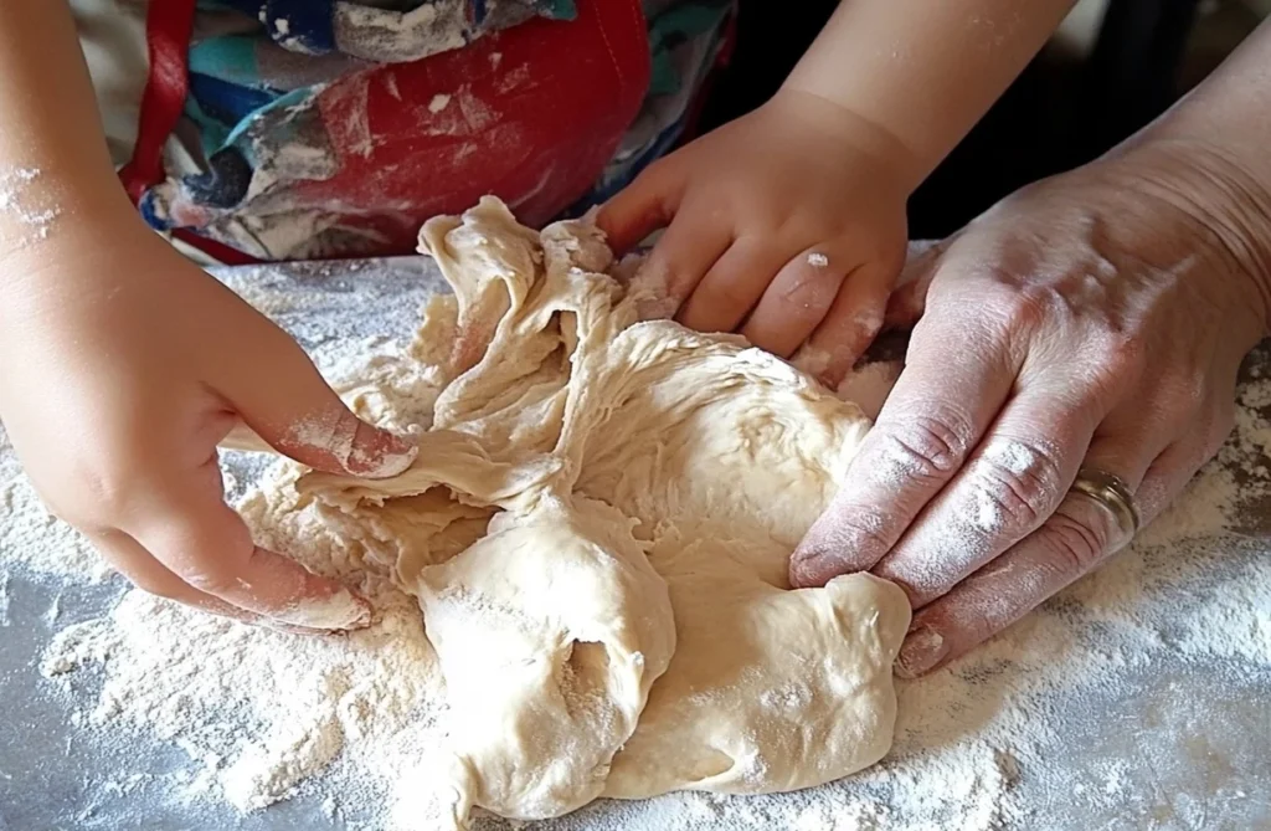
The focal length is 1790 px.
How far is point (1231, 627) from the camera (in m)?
0.47
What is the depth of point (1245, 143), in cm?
52.3
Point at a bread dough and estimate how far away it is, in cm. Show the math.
Pixel: (613, 539)
Edge pixels: (425, 229), (781, 789)
Span in the image = √((781 − 425)² + (789 − 229)²) = 664 px
Physical span ≈ 16.4 cm
Depth = focal length × physical span / span in the image = 1790 × 16.4 / 664 = 44.2 cm
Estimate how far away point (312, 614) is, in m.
0.43
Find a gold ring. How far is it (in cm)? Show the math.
Pixel: (1110, 499)
Edge pixels: (1082, 467), (1137, 532)
Span in the image = √((1137 − 1082)² + (532 − 467)²) = 85 px
Physical span ≈ 2.2 cm
Depth = focal length × physical span / span in the image = 1790 × 2.2 / 85 = 46.3 cm
